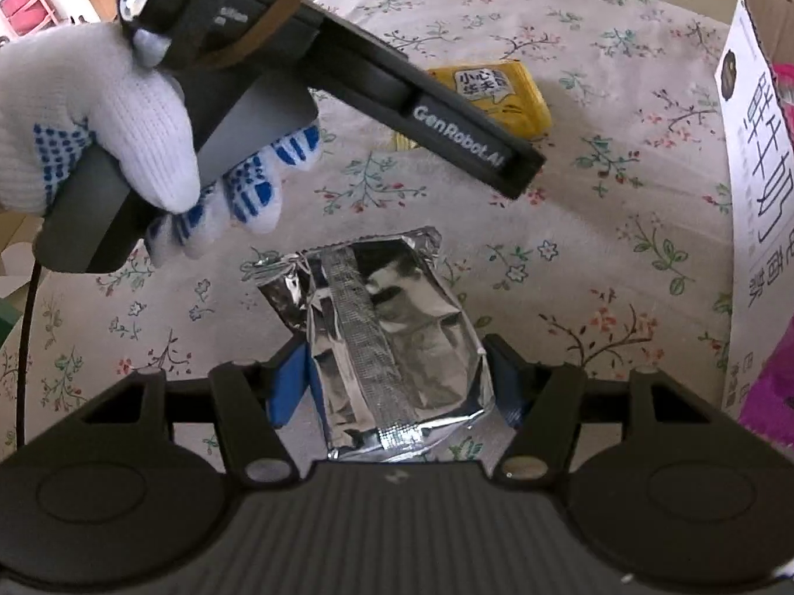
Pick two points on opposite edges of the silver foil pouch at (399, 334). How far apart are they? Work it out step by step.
True size: about 4.6 cm
Opposite edges: (316, 369), (461, 309)
Size in pixels = sqrt((461 - 316)^2 + (369 - 309)^2) = 157 px
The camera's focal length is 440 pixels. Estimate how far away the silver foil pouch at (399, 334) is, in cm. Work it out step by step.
Distance = focal length * true size / size in pixels = 440 * 4.6 / 157 = 12.9 cm
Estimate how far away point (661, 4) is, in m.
0.281
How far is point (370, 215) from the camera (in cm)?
21.4
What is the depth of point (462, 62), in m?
0.272
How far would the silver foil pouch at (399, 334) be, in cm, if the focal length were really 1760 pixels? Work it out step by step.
Distance = focal length * true size / size in pixels = 1760 * 4.6 / 157 = 51.6 cm
